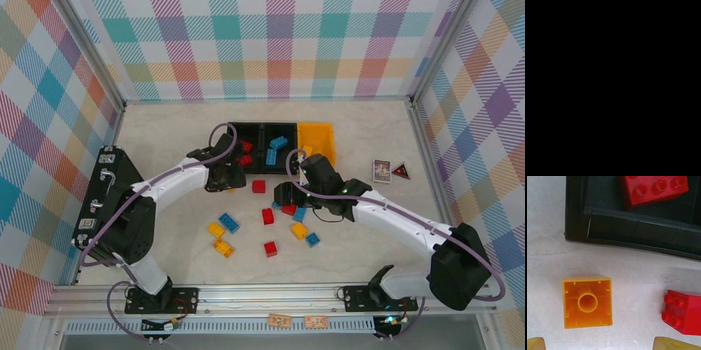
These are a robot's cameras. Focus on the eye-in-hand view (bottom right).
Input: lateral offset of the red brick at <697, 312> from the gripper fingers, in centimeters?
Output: Right by 7.8 cm.
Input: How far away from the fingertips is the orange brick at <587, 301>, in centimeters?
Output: 3.5 cm.
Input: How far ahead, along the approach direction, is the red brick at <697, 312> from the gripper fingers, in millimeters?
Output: 42 mm.
